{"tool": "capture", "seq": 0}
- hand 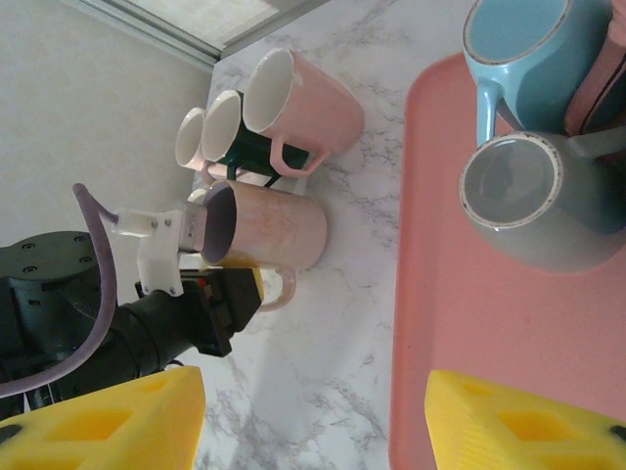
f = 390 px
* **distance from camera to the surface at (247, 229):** 13.9 inches
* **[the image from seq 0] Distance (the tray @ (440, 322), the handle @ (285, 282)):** 7.0 inches
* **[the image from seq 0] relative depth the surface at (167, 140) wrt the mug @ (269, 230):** 14.6 inches
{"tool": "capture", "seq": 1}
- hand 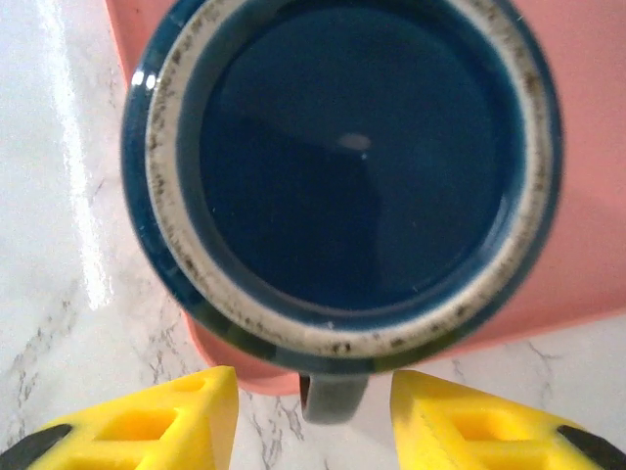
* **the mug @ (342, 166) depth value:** 2.7 inches
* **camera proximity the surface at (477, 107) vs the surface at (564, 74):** the surface at (477, 107)
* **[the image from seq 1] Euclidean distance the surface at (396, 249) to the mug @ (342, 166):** 0.7 inches
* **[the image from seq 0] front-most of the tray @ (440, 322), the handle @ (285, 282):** the tray
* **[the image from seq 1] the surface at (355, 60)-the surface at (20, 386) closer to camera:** the surface at (355, 60)
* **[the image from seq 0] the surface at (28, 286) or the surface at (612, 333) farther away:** the surface at (612, 333)
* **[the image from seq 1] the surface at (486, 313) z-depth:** 2.8 inches
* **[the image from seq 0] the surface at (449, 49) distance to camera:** 14.1 inches
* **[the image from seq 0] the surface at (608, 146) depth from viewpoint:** 7.6 inches
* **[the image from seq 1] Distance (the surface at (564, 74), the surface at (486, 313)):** 5.3 inches
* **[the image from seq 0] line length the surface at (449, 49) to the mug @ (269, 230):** 9.5 inches
